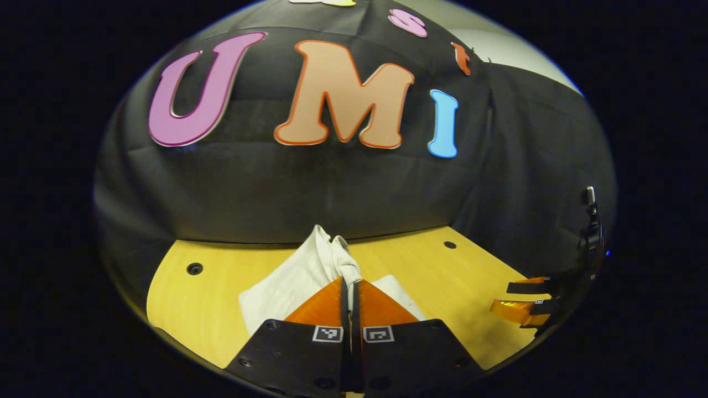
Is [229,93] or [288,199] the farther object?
[288,199]

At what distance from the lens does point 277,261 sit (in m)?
0.413

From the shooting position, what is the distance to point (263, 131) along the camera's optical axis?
0.964ft

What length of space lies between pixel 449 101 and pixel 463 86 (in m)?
0.131

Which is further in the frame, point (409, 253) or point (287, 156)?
point (409, 253)

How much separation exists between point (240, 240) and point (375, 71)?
0.597m

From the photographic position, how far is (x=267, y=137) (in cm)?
30.5

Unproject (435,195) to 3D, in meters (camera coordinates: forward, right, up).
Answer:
(0.560, 0.281, 0.027)

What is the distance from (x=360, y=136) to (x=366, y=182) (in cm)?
13.3

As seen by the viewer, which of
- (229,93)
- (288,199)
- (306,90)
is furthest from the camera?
(288,199)

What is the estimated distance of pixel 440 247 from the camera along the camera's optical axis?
1.835 ft

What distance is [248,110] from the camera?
0.835ft

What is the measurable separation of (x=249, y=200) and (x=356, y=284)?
0.353 meters

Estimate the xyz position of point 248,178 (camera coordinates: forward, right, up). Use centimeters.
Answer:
(33.7, -23.0, 5.9)

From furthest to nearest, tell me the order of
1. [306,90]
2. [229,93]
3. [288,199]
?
[288,199], [306,90], [229,93]

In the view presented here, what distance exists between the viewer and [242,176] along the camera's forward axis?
32.8cm

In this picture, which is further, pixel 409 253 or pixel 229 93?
pixel 409 253

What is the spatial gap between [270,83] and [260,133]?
12.1cm

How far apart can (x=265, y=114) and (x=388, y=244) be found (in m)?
0.534

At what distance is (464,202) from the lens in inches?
25.71

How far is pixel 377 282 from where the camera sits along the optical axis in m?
0.380

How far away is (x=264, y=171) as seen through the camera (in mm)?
341

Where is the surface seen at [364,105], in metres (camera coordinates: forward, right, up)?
(0.336, 0.023, 0.241)
